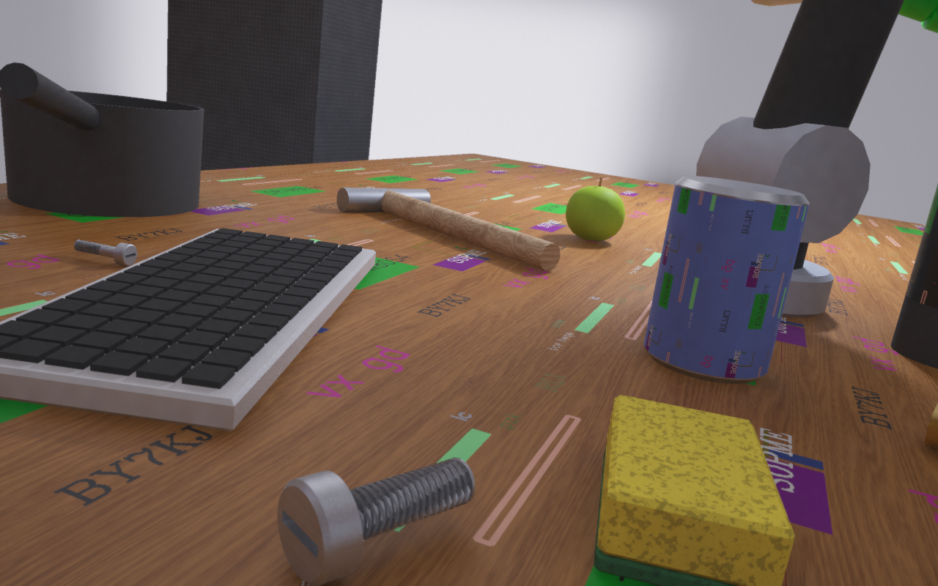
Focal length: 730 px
Report the depth value at the sponge at pixel 688,500. [centimeters] Roughly is fine. Answer in a sentence. I'd estimate 23 centimeters.
Tell me if the can at pixel 724,277 is beyond 21 centimeters from the camera. Yes
Distance of the surface at 914,5 from the lens in centimeters? Roughly is fine. Tell me briefly. 70 centimeters from the camera.
I'd like to know how much farther the pot at pixel 97,150 is than the bolt at pixel 379,507 from where the camera is. [centimeters] Roughly is fine. Tell me briefly. Approximately 40 centimeters.
